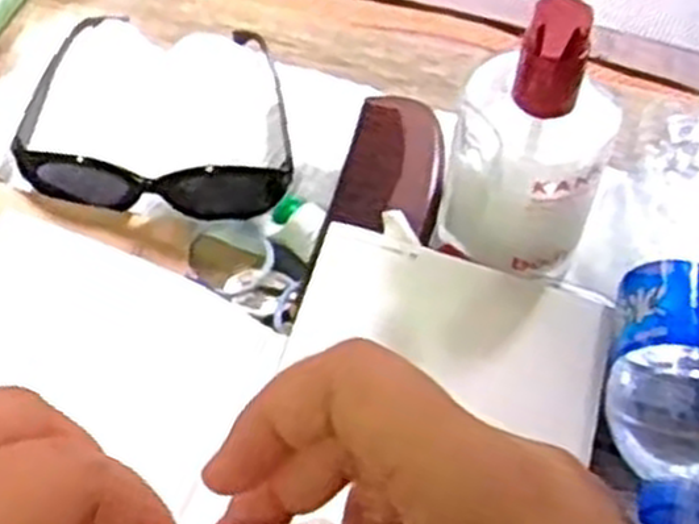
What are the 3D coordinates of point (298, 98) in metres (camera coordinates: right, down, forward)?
(-0.028, -0.090, 0.572)

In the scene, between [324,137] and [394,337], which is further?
[324,137]

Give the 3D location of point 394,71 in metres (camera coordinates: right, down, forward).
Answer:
(0.027, -0.115, 0.625)

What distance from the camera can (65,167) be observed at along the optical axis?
53.6 centimetres

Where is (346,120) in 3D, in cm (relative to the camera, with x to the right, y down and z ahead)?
(-0.2, -7.7, 56.3)

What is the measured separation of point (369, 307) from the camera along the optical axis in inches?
19.05

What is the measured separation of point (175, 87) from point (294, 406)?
0.393 metres

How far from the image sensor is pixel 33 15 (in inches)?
25.32

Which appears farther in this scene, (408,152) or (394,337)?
(408,152)

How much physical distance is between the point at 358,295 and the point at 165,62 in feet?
0.660

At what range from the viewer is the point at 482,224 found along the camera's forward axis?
48.9cm

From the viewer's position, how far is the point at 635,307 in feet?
1.519

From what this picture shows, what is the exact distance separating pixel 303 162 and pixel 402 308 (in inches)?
4.43

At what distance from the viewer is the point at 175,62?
0.595 meters

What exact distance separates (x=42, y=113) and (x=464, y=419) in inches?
16.08

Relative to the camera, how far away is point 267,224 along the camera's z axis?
53.8 cm

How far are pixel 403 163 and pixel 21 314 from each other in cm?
20.0

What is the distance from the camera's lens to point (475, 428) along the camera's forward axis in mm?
206

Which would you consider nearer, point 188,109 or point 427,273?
point 427,273

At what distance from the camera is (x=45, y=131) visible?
54.9cm

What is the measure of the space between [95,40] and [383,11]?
323 millimetres
